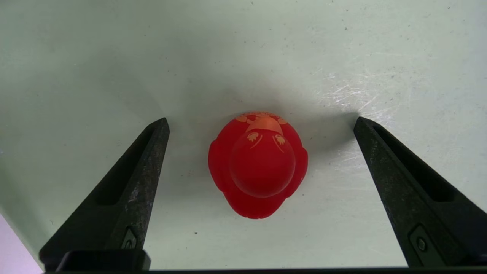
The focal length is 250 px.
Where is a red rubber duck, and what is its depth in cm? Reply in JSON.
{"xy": [257, 155], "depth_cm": 8.6}
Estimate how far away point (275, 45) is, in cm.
11.1
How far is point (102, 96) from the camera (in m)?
0.119
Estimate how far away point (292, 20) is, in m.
0.107
